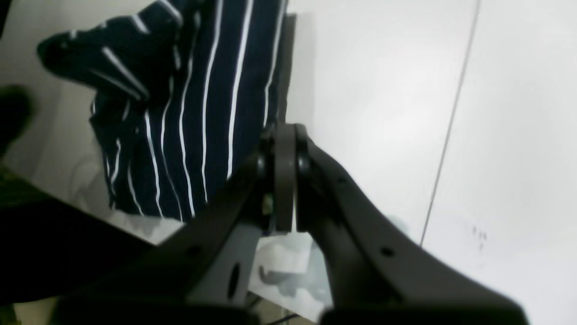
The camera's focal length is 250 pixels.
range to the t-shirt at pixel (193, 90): 27 cm
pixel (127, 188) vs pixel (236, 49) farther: pixel (127, 188)
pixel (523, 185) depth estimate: 17 cm
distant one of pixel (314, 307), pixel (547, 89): pixel (314, 307)
